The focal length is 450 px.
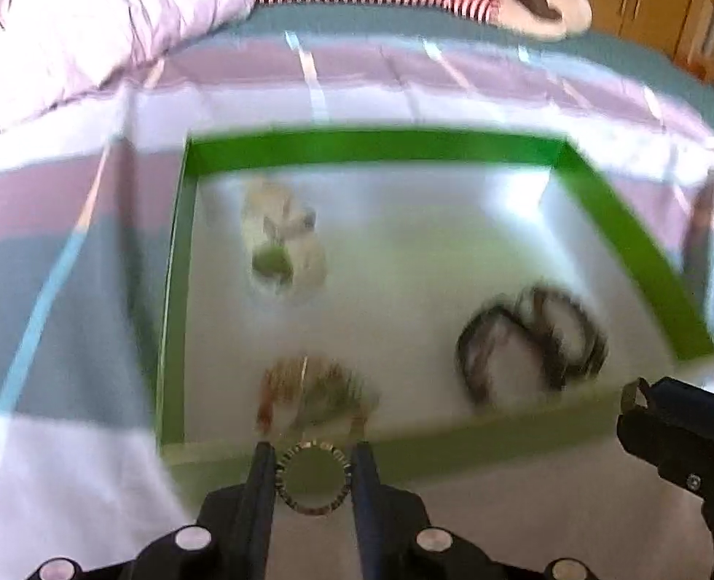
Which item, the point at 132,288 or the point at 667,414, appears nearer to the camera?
the point at 667,414

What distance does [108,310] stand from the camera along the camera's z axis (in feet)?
0.801

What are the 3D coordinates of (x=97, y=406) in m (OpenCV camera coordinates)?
(-0.138, 0.060, 0.203)

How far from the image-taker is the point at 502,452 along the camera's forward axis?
0.615ft

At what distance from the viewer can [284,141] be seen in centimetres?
27.0

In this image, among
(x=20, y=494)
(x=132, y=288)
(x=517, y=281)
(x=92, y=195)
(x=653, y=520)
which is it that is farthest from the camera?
(x=92, y=195)

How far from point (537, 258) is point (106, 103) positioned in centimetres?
48.4

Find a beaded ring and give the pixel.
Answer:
(315, 478)

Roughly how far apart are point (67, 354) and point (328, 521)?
0.583ft

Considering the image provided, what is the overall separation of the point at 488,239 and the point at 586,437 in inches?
6.32

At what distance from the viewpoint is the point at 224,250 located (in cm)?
28.5

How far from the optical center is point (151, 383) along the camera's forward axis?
0.708 feet

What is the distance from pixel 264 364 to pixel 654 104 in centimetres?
80.7

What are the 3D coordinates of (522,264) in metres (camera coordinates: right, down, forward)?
(0.118, -0.020, 0.305)

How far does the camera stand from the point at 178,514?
0.569ft

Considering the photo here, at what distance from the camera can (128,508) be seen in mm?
171

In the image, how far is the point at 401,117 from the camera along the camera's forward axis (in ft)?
1.443

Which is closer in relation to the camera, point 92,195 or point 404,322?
point 404,322
